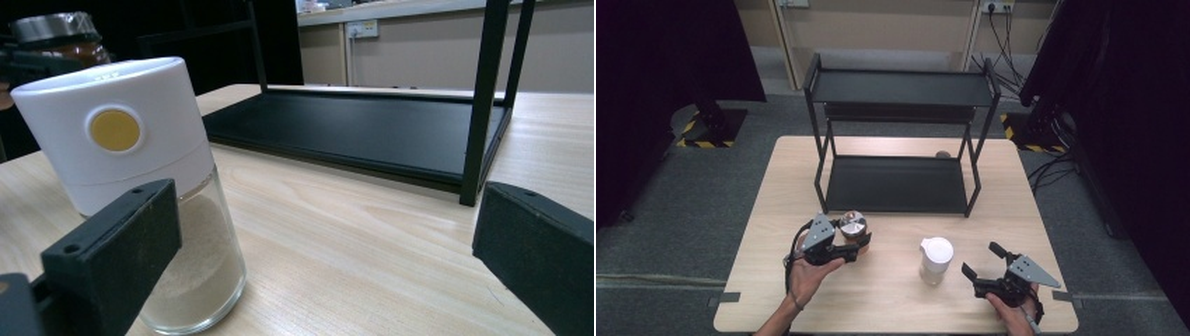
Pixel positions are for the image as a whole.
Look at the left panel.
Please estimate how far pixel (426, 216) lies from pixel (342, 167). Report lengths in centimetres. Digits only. 8.9
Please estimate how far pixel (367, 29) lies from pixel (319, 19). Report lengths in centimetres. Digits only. 19.3
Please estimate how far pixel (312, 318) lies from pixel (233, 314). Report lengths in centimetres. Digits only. 3.7
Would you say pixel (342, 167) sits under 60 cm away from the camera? Yes
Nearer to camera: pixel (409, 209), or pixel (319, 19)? pixel (409, 209)
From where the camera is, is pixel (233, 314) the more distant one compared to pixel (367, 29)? No
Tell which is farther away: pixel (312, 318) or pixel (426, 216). pixel (426, 216)
